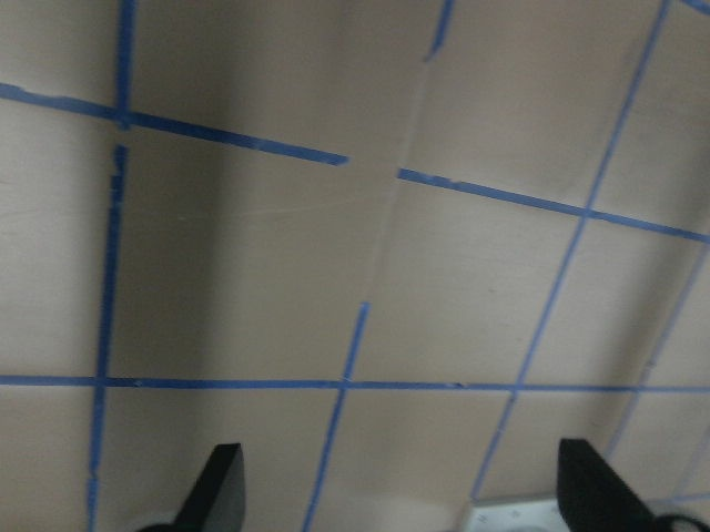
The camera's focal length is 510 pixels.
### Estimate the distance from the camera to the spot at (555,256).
23.7 inches

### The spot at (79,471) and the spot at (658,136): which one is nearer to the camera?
The spot at (79,471)

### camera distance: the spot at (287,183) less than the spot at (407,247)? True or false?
True

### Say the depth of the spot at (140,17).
14.4 inches

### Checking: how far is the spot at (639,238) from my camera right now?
25.3 inches

